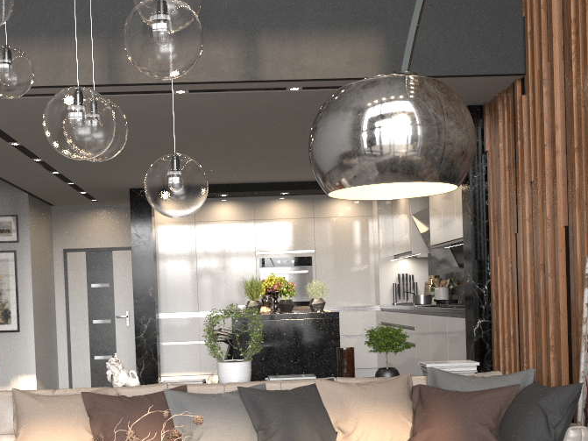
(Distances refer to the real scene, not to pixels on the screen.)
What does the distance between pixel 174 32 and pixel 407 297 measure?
7.38m

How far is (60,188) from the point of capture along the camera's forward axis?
29.3ft

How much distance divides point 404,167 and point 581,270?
3.20 m

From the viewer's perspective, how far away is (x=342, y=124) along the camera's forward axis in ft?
4.65

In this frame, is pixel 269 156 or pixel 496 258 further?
pixel 269 156

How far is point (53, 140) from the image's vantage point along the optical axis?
8.27ft

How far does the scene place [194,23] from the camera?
2304 millimetres

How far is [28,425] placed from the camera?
12.8 ft

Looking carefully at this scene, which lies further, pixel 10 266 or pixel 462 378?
pixel 10 266

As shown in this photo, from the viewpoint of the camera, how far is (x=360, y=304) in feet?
31.5

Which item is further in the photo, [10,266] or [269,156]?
[10,266]

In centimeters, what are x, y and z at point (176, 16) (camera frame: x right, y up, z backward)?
(-34, 58, -226)

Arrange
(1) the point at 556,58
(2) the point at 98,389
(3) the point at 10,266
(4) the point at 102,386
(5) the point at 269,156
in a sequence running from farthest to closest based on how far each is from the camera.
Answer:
(4) the point at 102,386
(3) the point at 10,266
(5) the point at 269,156
(1) the point at 556,58
(2) the point at 98,389

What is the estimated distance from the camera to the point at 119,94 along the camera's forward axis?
510 centimetres

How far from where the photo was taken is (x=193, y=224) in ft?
31.2

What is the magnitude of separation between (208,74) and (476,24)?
171 cm

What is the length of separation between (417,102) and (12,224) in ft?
28.2

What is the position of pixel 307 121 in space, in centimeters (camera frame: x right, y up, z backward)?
(10, 76, -610)

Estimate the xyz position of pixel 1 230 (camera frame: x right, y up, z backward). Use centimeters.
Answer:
(-354, -11, -918)

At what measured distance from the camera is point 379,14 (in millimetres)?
5022

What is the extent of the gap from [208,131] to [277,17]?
1536 millimetres

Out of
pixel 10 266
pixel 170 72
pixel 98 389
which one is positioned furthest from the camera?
pixel 10 266

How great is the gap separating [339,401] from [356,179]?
2.85 m
